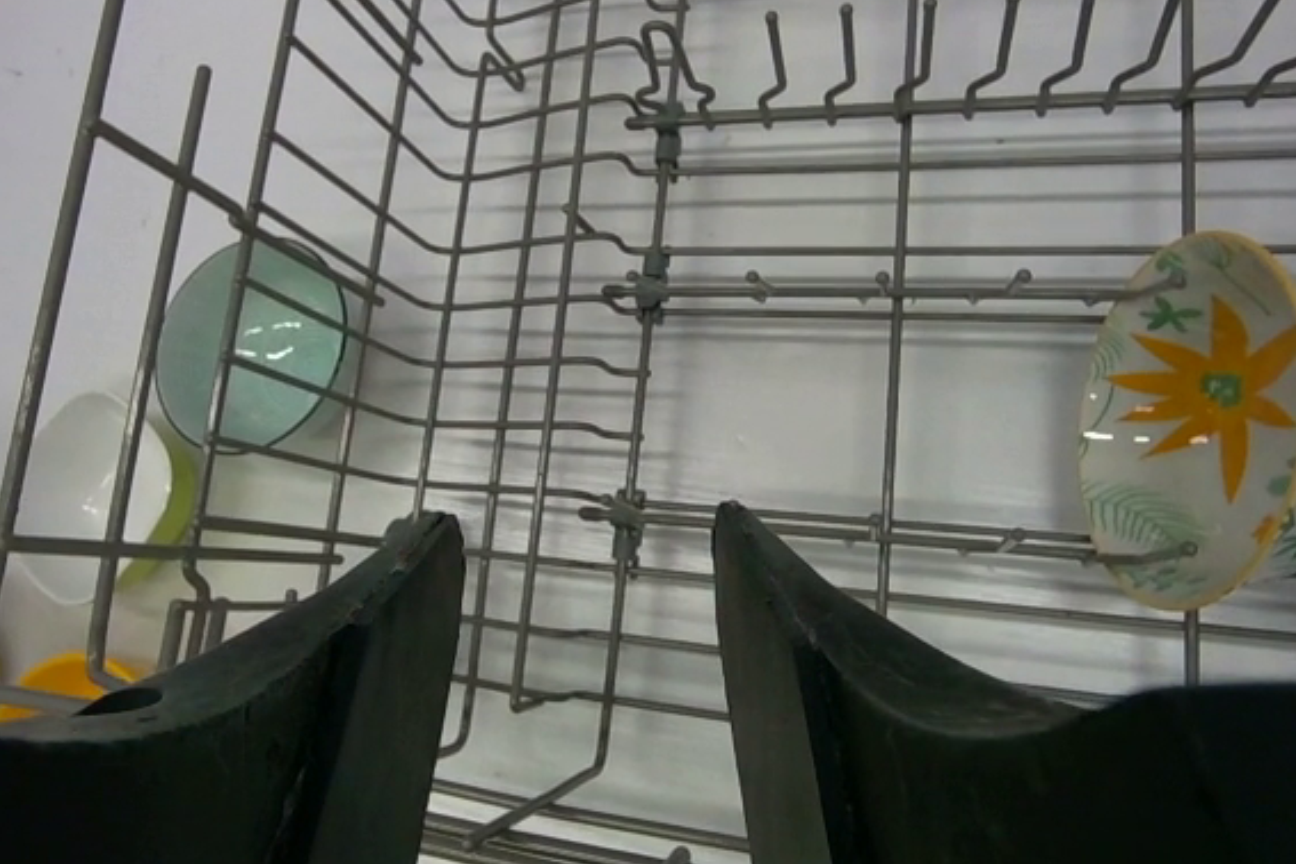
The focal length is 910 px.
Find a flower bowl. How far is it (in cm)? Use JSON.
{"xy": [1210, 414], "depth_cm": 32.6}
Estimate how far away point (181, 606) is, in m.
0.305
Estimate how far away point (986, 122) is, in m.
0.397
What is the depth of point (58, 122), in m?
0.598
